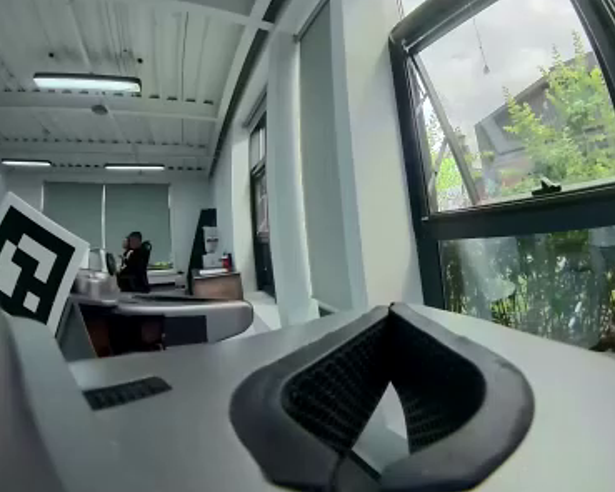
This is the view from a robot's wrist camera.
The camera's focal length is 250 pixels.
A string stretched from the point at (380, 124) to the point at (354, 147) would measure 0.17m.
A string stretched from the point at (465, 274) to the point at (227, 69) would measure 2.90m.
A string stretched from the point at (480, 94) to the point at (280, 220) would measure 1.25m.
